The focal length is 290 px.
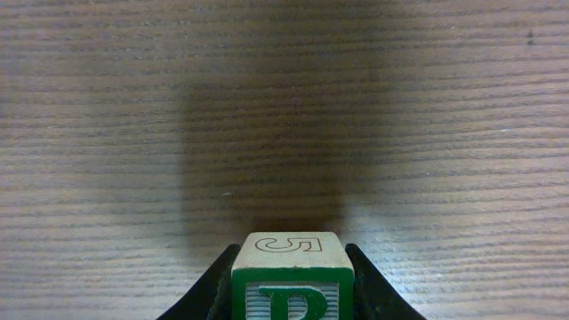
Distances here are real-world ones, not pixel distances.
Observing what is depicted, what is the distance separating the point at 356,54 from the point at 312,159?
3.9 centimetres

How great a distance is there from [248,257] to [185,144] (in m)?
0.047

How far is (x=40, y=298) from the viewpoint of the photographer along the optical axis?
109mm

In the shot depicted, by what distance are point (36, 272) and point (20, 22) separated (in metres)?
0.088

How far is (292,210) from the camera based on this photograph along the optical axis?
105 millimetres

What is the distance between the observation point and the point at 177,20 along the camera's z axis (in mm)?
95

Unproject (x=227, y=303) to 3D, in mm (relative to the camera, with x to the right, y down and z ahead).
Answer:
(-15, 36, 73)

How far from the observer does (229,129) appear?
10.0 cm

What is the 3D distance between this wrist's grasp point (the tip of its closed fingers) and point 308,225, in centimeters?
1.7

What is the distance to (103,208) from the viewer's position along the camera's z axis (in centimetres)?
10.4

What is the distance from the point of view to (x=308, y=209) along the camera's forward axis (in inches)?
4.13

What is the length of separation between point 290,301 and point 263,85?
67mm

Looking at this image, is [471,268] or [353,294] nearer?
[353,294]

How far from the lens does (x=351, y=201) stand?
0.105 metres

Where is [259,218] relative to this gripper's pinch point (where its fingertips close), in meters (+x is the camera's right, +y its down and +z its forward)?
(-0.009, -0.013, 0.010)

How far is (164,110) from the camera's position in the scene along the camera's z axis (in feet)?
0.325

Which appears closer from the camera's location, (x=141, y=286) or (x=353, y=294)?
(x=353, y=294)

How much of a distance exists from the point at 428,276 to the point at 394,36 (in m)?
0.089

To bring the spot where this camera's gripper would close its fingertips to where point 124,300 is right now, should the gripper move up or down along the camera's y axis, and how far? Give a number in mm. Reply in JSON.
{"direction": "down", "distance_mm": 20}

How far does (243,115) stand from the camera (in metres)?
0.100

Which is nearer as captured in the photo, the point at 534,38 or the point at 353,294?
the point at 353,294

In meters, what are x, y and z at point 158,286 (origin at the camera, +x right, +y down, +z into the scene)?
(-0.048, 0.048, 0.109)

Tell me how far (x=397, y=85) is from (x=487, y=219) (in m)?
0.061

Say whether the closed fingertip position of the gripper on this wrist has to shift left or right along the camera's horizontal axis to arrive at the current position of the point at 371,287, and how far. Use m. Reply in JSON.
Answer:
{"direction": "right", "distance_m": 0.020}

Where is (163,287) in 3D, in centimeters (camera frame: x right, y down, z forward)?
(-4.7, 4.8, 10.9)
